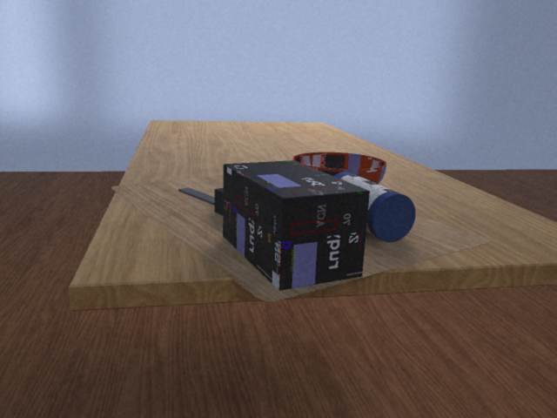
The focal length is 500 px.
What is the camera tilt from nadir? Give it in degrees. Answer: 74
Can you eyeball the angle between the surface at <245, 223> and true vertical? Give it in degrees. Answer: 0
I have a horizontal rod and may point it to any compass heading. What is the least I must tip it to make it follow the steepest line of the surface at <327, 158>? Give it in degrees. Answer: 83
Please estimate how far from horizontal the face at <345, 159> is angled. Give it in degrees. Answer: 82
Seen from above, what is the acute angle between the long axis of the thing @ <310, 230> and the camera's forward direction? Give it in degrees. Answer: 26
